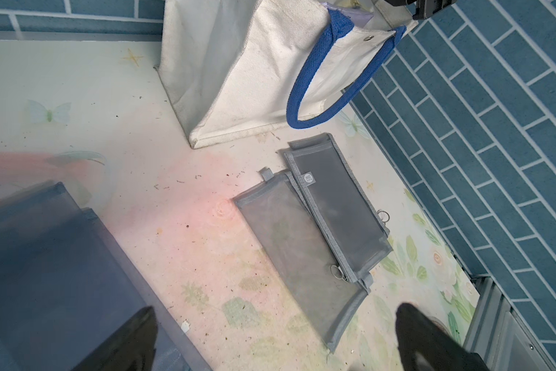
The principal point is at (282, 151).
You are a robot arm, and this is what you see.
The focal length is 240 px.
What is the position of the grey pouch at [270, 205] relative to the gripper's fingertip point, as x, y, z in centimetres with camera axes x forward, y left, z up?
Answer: 28.1, 0.9, -0.1
